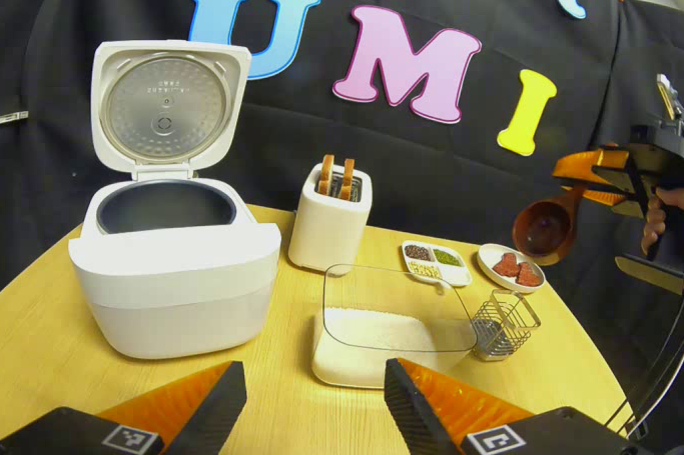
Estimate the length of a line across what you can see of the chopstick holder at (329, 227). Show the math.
True size ≈ 12.0 cm
Opposite edges: (298, 207), (366, 224)
Apparent size = √((366 - 298)² + (224 - 207)²) = 70 px
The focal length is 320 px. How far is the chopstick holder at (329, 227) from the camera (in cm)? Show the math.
Depth = focal length · true size / apparent size = 320 · 12.0 / 70 = 54.9 cm
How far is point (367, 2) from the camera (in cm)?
59.8
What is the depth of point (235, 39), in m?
0.634
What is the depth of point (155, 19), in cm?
57.7
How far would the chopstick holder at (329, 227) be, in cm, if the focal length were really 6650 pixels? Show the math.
Depth = focal length · true size / apparent size = 6650 · 12.0 / 70 = 1140.0 cm
